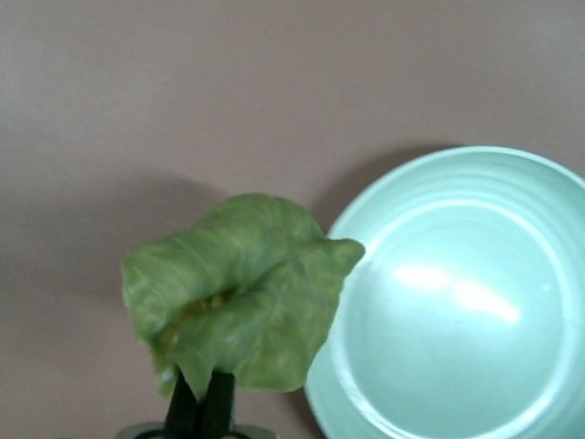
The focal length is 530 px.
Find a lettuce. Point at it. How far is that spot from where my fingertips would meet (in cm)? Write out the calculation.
Where the fingertips would meet: pixel (205, 419), depth ≈ 16.4 cm
Lettuce: pixel (234, 296), depth ≈ 18.0 cm
Forward = object depth - fingertip depth = 18.0 - 16.4 = 1.6 cm
Right of the fingertips ≈ 0.9 cm
Down from the fingertips ≈ -3.7 cm
Straight-line distance = √(forward² + right² + down²) = √(1.6² + 0.9² + (-3.7)²) = 4.1 cm
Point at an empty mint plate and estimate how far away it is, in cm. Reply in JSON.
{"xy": [559, 432], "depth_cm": 30.0}
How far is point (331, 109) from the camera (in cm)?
29.5
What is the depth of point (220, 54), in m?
0.287
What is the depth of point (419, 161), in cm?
27.5
